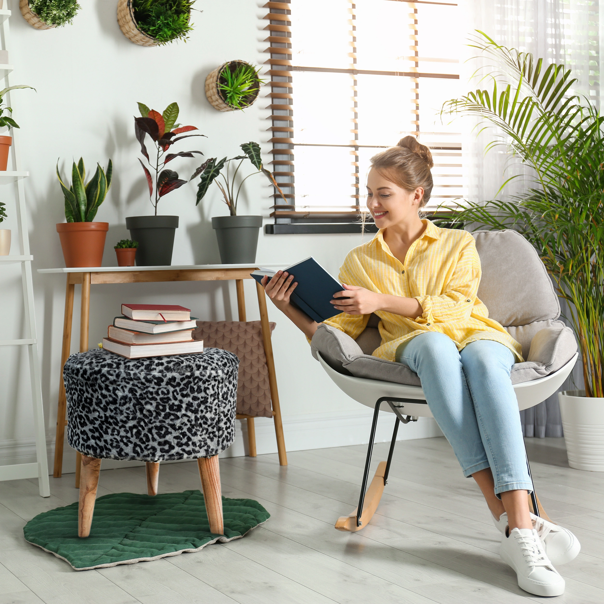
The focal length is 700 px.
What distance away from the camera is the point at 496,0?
3.00 meters

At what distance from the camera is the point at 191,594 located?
4.88ft

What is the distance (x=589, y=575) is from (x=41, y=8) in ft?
7.88

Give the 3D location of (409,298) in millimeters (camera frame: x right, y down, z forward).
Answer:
(301, -11, 1955)

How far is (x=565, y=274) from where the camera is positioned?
257cm

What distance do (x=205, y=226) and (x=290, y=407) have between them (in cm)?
83

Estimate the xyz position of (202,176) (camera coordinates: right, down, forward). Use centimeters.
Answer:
(-37, -46, 260)

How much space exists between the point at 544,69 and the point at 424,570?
2224mm

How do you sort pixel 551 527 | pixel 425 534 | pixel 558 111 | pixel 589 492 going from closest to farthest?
pixel 551 527
pixel 425 534
pixel 589 492
pixel 558 111

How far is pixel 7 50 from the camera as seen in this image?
7.92ft

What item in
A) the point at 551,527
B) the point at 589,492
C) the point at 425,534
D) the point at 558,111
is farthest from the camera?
the point at 558,111

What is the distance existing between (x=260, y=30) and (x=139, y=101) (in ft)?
1.96

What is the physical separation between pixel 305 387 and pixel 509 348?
127 cm

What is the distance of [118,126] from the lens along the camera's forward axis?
2658mm

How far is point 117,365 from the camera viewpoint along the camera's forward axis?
175 centimetres

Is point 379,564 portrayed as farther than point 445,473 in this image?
No

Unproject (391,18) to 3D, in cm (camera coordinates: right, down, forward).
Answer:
(40, -125, 310)

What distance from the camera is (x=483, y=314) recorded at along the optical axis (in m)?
2.04

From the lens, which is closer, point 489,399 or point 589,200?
point 489,399

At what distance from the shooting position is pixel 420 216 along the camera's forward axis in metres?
3.14

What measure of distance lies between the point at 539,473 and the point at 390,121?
1.61 metres

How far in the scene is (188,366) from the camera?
1.76 meters

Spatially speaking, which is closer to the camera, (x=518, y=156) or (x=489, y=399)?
(x=489, y=399)
